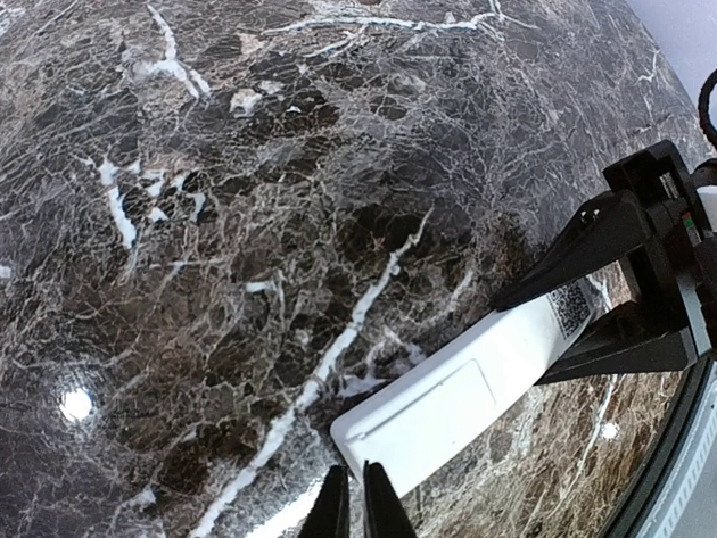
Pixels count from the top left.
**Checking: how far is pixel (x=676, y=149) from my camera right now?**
4.6 inches

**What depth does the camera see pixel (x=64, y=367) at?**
4.4 inches

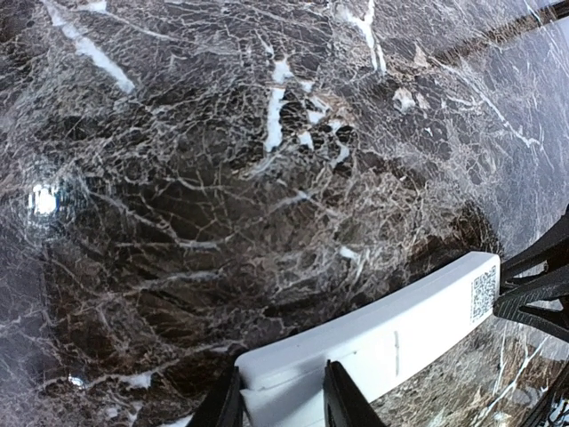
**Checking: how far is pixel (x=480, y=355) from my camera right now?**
6.7 inches

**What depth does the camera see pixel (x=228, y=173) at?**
4.1 inches

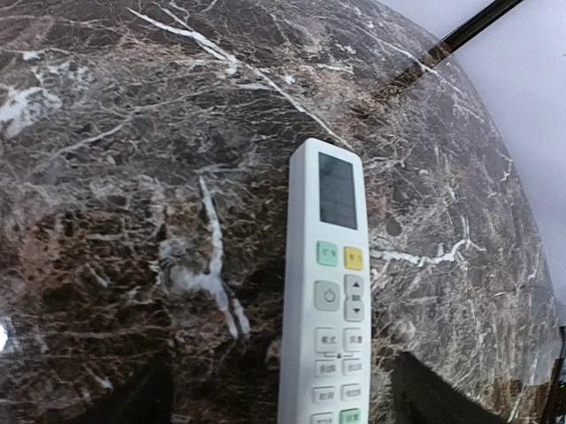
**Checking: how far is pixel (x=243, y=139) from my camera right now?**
5.9 inches

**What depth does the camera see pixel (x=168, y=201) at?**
4.7 inches

